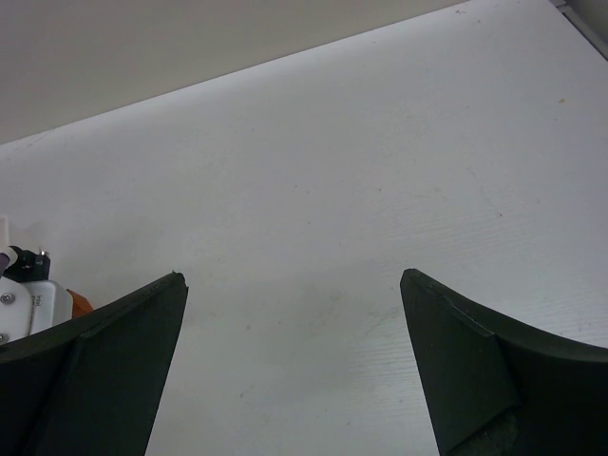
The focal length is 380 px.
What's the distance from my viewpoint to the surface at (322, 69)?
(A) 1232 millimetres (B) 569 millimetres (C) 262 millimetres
B

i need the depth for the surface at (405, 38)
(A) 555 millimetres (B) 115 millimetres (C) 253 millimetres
A

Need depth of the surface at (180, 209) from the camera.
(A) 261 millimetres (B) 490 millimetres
B

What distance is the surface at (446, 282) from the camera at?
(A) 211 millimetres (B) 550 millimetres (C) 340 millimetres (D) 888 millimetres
C

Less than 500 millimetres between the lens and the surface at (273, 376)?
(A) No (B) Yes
B

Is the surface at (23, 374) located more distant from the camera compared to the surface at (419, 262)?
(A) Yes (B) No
B

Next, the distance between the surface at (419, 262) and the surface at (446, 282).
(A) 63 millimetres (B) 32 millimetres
B

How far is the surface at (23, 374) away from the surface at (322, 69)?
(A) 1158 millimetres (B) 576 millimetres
B

